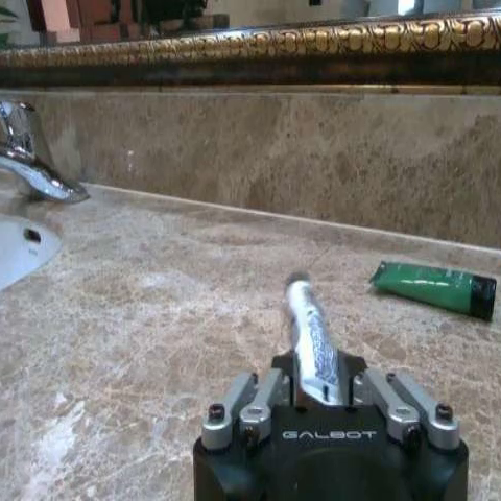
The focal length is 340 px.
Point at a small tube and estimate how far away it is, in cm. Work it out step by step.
Pixel: (466, 292)
Edge pixels: (378, 268), (493, 300)
Span in the image = √((493 − 378)² + (300 − 268)²) = 119 px
Actual span ≈ 9.6 cm
Distance from the camera = focal length × actual span / span in the image = 340 × 9.6 / 119 = 27.4 cm
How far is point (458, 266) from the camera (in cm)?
34.2
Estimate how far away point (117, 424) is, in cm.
19.9
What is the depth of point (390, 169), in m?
0.40
